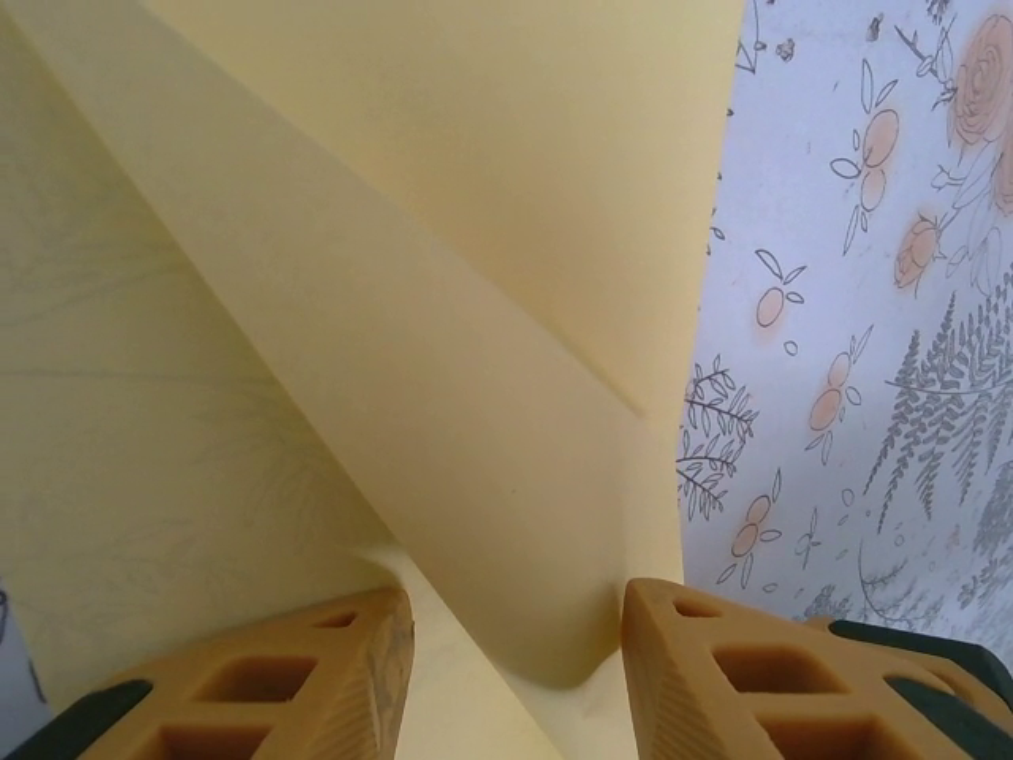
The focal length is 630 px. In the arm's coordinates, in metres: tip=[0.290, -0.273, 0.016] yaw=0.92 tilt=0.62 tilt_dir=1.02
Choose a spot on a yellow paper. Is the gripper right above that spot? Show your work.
Yellow paper: pixel (462, 285)
Going straight down, the gripper lands at: (512, 612)
Error right in the image ~ -0.003 m
Error up in the image ~ 0.049 m
Image right, in the arm's axes = (cos(yaw), sin(yaw)) = (cos(0.92), sin(0.92)) = (0.606, 0.796)
Image up, in the arm's axes = (-sin(yaw), cos(yaw)) = (-0.796, 0.606)
Move = error right * image right + error up * image up = -0.003 * (0.606, 0.796) + 0.049 * (-0.796, 0.606) = (-0.041, 0.027) m
Target = tip + move = (0.290, -0.273) + (-0.041, 0.027) = (0.249, -0.246) m
Distance to move = sqrt((-0.041)**2 + 0.027**2) = 0.049 m
Lined up (within 0.02 m)? 0.049 >= 0.02, so no
